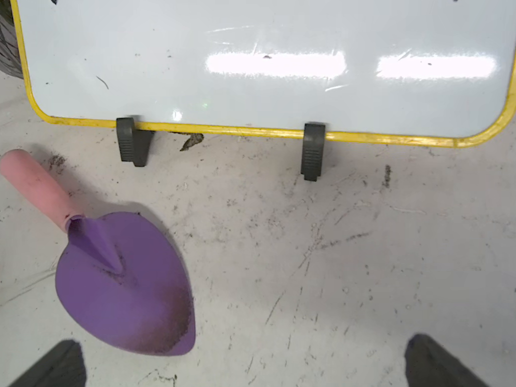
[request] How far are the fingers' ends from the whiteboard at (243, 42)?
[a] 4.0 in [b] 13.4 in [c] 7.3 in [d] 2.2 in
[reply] [c]
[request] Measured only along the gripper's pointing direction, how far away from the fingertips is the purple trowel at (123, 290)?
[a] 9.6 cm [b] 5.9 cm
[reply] [a]
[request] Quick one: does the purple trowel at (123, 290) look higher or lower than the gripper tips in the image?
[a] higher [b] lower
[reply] [a]
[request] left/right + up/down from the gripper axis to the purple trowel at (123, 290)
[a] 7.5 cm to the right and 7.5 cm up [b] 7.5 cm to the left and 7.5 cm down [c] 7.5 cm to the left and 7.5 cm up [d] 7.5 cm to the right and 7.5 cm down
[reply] [b]
